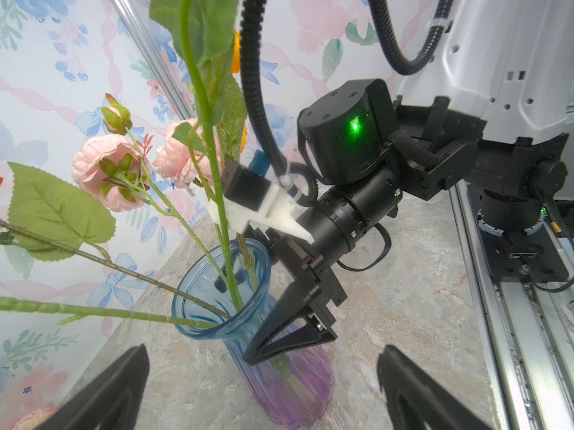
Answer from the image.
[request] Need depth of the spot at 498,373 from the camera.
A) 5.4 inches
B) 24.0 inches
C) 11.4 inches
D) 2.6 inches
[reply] C
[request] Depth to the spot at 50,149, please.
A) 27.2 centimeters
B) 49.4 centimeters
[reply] B
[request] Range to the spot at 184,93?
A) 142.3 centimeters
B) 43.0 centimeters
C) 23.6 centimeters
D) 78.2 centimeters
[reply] D
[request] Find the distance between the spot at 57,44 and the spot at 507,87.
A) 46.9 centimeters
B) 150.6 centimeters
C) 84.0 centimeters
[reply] C
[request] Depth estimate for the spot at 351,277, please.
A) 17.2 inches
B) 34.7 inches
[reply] A
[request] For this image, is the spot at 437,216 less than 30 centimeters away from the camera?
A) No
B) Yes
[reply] A
